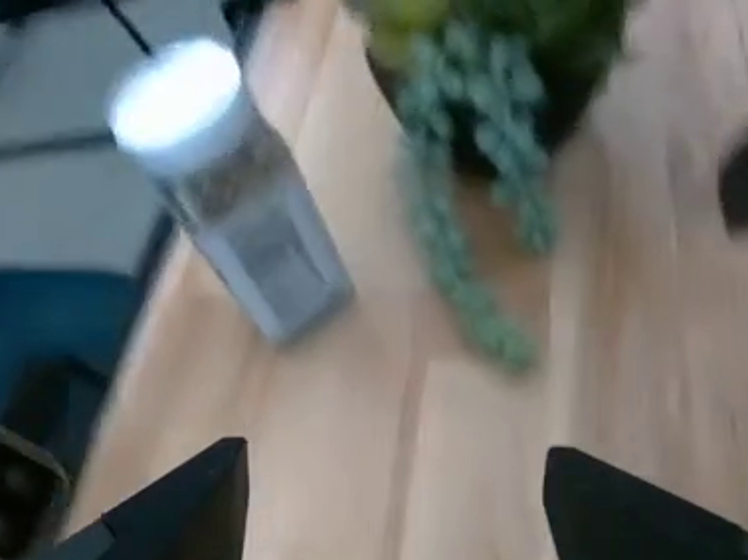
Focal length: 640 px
Prompt: Distance, please: fingertips to the white-capped shaker.
(1) 12.6 centimetres
(2) 1.8 centimetres
(3) 3.5 centimetres
(4) 6.6 centimetres
Response: (1)

Prompt: What side-to-side motion aligns the claw with the small green potted plant?
(1) 4.0 centimetres right
(2) 4.0 centimetres left
Response: (1)

Prompt: Ignoring left-right and up-down, how far ahead of the fingers along the gripper's axis is the small green potted plant?
(1) 7.8 centimetres
(2) 14.5 centimetres
Response: (2)

